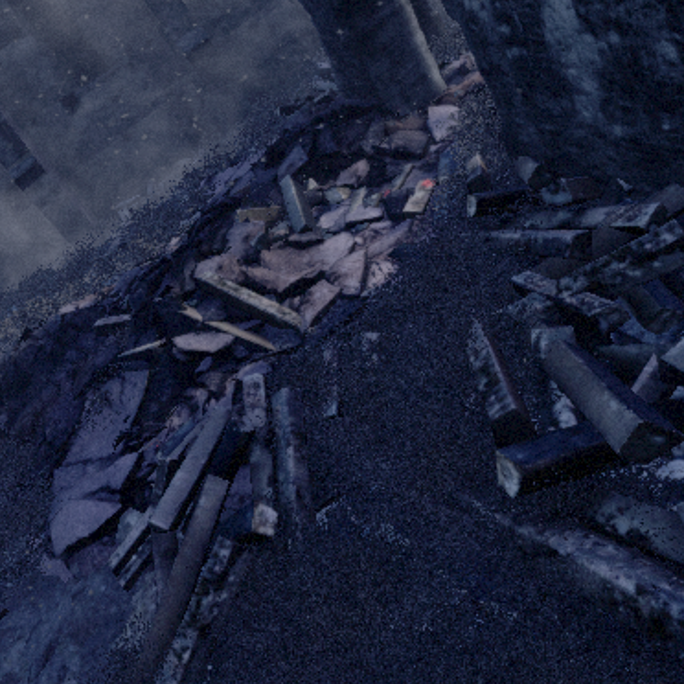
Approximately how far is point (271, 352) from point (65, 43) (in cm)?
1021

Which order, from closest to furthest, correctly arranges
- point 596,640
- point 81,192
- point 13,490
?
1. point 596,640
2. point 13,490
3. point 81,192

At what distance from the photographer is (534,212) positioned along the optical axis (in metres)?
5.27

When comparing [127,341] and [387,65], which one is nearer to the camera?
[127,341]

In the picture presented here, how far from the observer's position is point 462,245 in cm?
538

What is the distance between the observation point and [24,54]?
11.0 metres

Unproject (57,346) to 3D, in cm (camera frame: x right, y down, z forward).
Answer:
(-381, 6, 740)

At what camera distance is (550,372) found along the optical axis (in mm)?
3924

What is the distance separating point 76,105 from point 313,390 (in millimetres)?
10529

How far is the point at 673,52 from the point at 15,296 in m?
11.3

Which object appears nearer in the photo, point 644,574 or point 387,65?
point 644,574

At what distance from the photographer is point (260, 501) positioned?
4.01 m

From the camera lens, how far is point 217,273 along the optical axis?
269 inches

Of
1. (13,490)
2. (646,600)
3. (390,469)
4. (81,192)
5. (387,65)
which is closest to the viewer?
(646,600)

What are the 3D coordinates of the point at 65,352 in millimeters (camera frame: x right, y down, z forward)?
(-3698, 134, 7401)

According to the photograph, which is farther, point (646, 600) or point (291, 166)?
point (291, 166)

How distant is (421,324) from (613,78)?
206 cm

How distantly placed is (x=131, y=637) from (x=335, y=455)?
189 centimetres

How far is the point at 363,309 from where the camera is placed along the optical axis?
5.16 m

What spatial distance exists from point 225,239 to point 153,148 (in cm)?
714

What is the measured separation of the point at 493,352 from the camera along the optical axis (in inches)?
163

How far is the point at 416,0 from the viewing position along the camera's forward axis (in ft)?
30.9

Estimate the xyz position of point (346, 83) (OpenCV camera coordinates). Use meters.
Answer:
(0.04, -4.10, 9.09)
